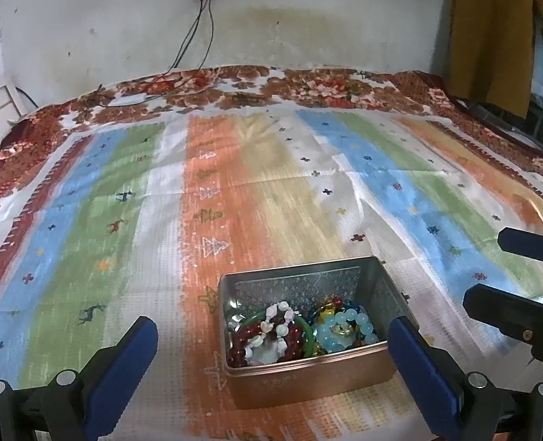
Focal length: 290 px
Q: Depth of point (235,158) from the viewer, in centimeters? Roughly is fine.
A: 55 cm
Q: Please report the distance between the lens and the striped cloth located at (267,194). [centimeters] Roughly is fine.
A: 45 cm
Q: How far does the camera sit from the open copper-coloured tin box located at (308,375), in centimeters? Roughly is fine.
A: 17 cm
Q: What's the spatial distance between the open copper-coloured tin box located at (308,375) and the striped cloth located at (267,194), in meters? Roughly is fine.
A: 0.32 m
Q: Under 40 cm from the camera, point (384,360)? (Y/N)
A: Y
